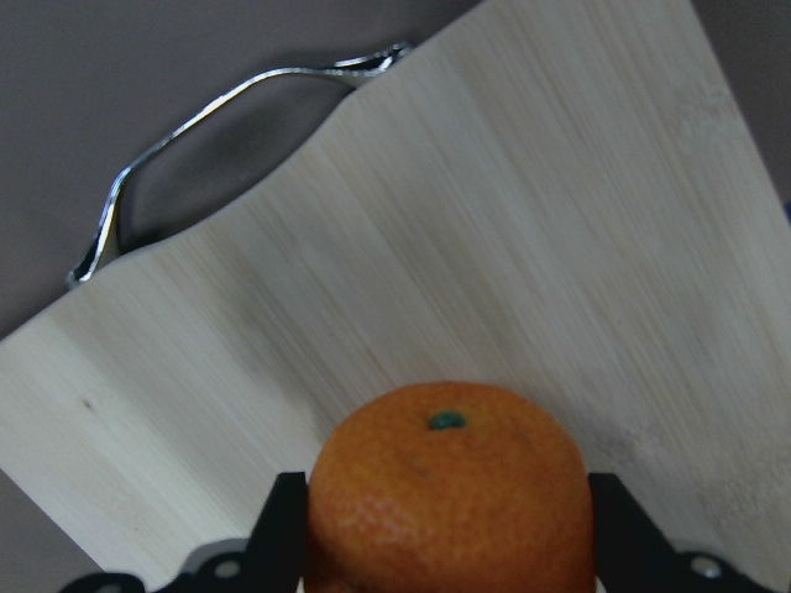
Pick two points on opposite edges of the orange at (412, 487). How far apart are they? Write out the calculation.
True size: about 6.4 cm
Opposite edges: (309, 487), (587, 487)
Size in the image = 587 - 309 = 278 px
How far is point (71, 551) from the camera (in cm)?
21.1
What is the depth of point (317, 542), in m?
0.12
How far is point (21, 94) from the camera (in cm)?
15.4
